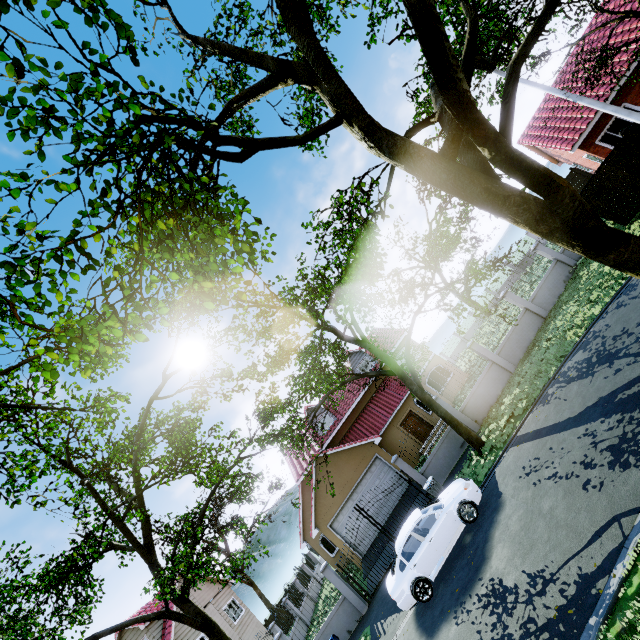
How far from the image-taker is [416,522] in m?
10.8

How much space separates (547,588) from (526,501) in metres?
2.66

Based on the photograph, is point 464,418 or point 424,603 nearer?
point 424,603

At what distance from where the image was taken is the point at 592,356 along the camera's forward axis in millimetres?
10188

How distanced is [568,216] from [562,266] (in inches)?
717

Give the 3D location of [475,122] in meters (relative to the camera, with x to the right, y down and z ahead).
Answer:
(1.51, -1.91, 3.10)

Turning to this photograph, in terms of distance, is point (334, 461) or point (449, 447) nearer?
point (449, 447)

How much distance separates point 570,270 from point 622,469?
1560 cm

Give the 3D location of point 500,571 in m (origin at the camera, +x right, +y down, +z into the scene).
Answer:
(4.32, 6.02, 7.66)

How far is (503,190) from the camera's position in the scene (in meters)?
4.15

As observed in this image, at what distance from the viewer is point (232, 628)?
73.4ft

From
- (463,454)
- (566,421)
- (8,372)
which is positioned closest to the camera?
(8,372)

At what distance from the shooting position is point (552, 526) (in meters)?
7.02

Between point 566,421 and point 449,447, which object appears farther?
point 449,447

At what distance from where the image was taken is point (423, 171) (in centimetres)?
439

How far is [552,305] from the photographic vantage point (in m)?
17.6

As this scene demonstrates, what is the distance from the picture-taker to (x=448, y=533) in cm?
1038

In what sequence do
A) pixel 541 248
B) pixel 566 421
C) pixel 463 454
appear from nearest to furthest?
pixel 566 421 → pixel 463 454 → pixel 541 248

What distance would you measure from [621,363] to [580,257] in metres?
13.0

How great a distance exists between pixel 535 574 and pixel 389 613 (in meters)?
7.87

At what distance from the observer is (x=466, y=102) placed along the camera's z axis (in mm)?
2936

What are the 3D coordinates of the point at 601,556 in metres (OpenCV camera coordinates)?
(4.84, 4.07, 5.50)

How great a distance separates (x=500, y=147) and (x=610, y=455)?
23.6ft
